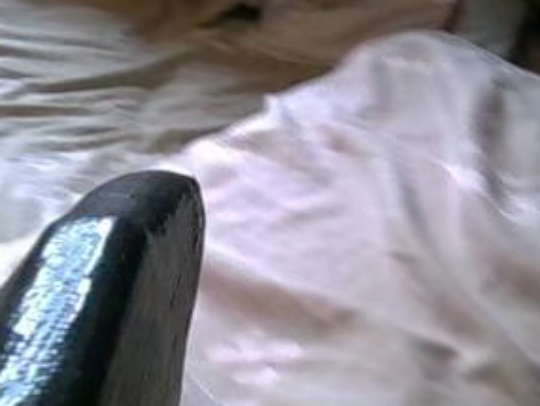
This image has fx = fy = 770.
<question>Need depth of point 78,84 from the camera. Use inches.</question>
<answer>31.5 in</answer>
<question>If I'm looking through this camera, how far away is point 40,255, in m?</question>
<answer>0.074 m</answer>
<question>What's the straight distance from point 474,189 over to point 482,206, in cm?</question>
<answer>1.9 cm</answer>
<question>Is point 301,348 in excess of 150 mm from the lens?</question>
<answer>yes</answer>
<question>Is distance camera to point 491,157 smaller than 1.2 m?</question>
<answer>yes</answer>
